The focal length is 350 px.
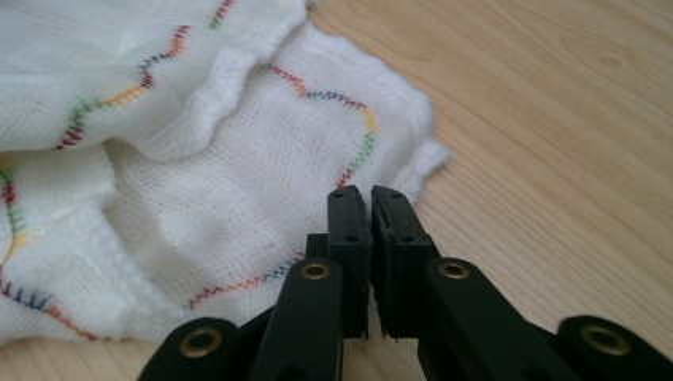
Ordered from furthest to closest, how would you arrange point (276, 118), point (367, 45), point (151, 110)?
point (367, 45) → point (276, 118) → point (151, 110)

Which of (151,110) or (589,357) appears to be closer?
(589,357)

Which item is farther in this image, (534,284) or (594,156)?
(594,156)

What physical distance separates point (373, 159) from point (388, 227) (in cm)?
3.4

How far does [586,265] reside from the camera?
0.116m

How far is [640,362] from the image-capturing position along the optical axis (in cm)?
4.9

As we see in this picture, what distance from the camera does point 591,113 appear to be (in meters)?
0.145

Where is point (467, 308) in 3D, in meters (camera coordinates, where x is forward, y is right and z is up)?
(0.058, 0.022, -0.020)

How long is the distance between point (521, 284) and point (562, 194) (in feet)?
0.134

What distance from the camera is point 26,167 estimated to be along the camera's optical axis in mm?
90

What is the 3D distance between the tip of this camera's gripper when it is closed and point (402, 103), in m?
0.044

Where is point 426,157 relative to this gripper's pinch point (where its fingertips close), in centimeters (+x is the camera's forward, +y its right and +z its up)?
(0.6, 2.2, 1.8)

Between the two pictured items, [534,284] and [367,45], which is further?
[367,45]

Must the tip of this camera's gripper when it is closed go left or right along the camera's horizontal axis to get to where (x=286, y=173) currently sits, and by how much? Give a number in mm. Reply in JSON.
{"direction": "left", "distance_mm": 24}

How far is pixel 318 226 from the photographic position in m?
0.097

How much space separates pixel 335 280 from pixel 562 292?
8.9 cm

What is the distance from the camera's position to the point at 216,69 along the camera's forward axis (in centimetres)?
12.4

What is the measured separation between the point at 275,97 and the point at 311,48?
0.035 meters

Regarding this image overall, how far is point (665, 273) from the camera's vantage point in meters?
0.116

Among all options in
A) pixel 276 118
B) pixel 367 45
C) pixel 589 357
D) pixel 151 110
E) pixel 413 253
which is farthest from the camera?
pixel 367 45

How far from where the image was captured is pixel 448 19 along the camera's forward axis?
0.546 feet

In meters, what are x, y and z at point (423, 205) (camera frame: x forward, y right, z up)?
(0.122, 0.031, -0.005)

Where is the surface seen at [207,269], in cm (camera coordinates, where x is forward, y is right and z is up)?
(8.8, -3.3, -2.0)

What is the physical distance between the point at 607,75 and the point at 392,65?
98mm

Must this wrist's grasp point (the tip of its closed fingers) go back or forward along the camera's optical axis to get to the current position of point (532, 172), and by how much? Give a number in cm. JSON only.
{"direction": "forward", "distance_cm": 1.9}

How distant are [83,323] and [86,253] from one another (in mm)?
16

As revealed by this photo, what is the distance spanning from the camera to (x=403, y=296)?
73 mm
